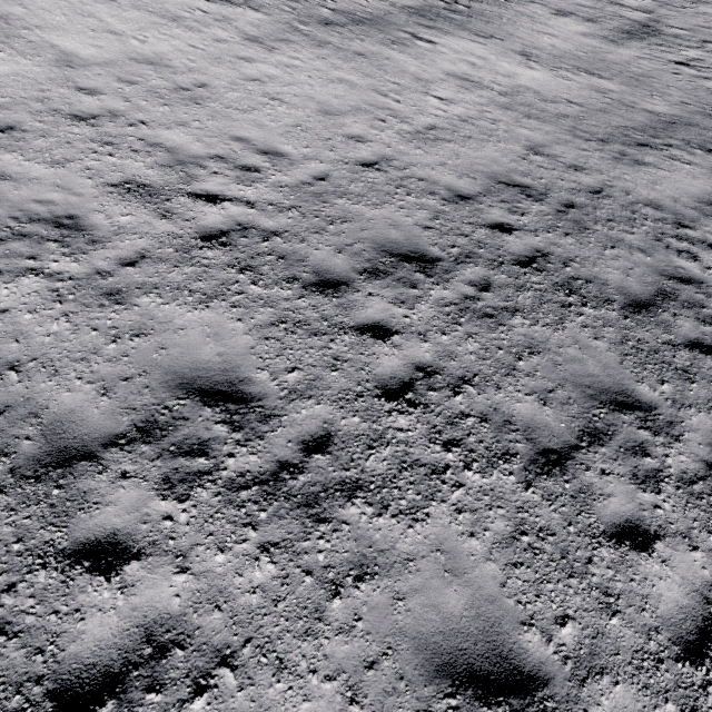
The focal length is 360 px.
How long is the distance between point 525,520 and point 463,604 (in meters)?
1.22

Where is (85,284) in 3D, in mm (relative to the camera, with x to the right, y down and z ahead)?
(-3933, -1042, 5168)

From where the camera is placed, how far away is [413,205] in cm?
748

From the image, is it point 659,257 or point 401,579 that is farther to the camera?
point 659,257

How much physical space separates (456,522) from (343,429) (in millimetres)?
1683

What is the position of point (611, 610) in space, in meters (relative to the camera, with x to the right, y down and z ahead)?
(2.72, 2.71, 3.80)

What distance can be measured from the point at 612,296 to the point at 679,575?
15.2 ft

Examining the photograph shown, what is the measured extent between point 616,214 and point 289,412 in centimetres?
903

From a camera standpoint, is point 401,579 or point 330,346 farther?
point 330,346

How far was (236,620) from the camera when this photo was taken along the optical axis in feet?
10.8

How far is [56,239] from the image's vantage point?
5.48 metres

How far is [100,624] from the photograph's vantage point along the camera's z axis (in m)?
3.15

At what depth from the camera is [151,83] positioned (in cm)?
816

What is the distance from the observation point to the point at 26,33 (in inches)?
317

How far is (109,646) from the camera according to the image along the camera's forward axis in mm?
3076

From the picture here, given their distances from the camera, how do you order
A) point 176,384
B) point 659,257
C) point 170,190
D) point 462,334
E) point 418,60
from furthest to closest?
point 418,60 > point 659,257 > point 170,190 > point 462,334 > point 176,384

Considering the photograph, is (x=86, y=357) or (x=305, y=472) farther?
(x=86, y=357)

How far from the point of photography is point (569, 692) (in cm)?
336

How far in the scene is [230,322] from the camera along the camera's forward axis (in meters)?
5.16

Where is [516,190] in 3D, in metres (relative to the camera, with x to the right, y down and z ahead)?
(3.80, -3.90, 8.41)

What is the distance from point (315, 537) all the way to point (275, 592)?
600 mm

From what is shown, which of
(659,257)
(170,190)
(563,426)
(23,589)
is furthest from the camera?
(659,257)

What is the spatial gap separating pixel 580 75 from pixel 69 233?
1765 centimetres
